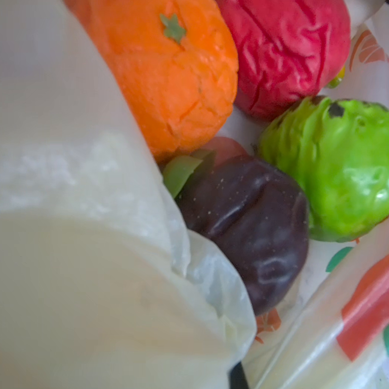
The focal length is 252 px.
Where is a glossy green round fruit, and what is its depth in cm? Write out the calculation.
Position in the image: (336, 168)
Edges: (305, 97), (382, 220)
Span in the image = sqrt((382 - 305)**2 + (220 - 97)**2) = 145 px
True span ~ 5.9 cm
Depth = focal length * true span / span in the image = 252 * 5.9 / 145 = 10.3 cm
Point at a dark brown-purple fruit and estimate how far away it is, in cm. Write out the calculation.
Position in the image: (244, 233)
Edges: (206, 158), (296, 275)
Span in the image = sqrt((296 - 206)**2 + (275 - 158)**2) = 148 px
True span ~ 5.1 cm
Depth = focal length * true span / span in the image = 252 * 5.1 / 148 = 8.7 cm
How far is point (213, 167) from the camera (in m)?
0.093
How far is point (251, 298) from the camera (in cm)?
8.5
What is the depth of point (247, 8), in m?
0.109
